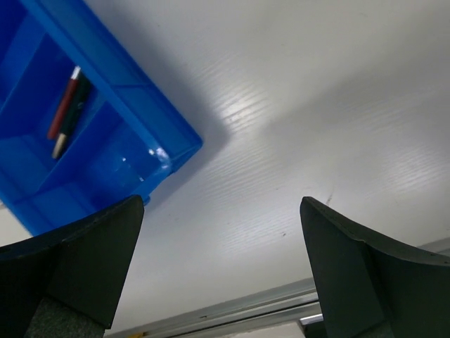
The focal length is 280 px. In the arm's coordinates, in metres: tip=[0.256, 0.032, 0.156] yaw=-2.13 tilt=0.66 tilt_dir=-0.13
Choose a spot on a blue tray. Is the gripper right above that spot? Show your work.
Blue tray: at (131, 139)
Where the gripper would land: (269, 148)
Offset right in the picture ≈ -0.160 m
Offset up in the picture ≈ 0.001 m
Picture right, in the arm's axes = (cos(yaw), sin(yaw)) = (cos(-2.13), sin(-2.13)) = (-0.531, -0.848)
Picture up, in the arm's axes = (-sin(yaw), cos(yaw)) = (0.848, -0.531)
Move = offset right × picture right + offset up × picture up = -0.160 × (-0.531, -0.848) + 0.001 × (0.848, -0.531) = (0.086, 0.135) m
New position = tip + move = (0.256, 0.032) + (0.086, 0.135) = (0.342, 0.167) m
Distance to move = √(0.086² + 0.135²) = 0.160 m
Lined up (within 0.02 m)? 0.160 ≥ 0.02, so no
